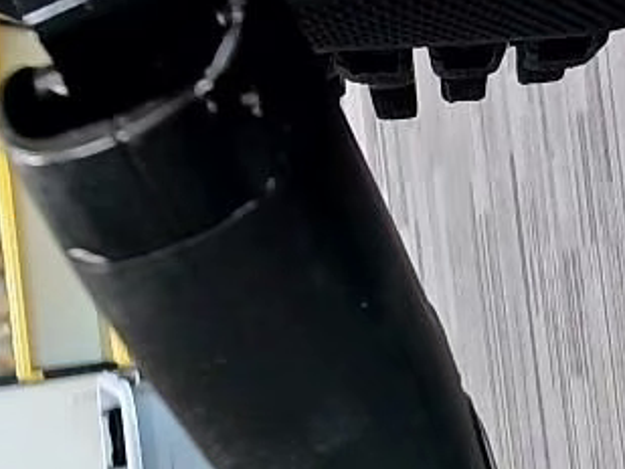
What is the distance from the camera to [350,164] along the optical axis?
6.6cm

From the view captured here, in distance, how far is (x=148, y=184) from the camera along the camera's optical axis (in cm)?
5.8

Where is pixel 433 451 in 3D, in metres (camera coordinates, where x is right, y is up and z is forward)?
(0.016, -0.028, 0.076)

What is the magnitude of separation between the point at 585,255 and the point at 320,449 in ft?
2.557

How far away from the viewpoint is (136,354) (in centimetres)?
7.0

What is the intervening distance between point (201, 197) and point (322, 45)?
1.17 inches

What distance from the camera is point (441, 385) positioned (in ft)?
0.249

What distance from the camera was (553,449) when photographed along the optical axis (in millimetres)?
825

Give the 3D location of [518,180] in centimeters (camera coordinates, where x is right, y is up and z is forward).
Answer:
(30.5, 8.1, 87.3)

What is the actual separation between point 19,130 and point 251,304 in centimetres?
2.6

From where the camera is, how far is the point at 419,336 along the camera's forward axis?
7.2cm

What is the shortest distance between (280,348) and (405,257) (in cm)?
1.9

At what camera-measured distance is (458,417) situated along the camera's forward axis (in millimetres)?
79

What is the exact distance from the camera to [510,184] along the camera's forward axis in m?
0.892

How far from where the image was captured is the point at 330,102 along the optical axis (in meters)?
0.065

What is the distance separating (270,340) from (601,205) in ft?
2.526

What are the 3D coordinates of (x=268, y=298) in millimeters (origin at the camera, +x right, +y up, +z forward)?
(-5, -7, 63)
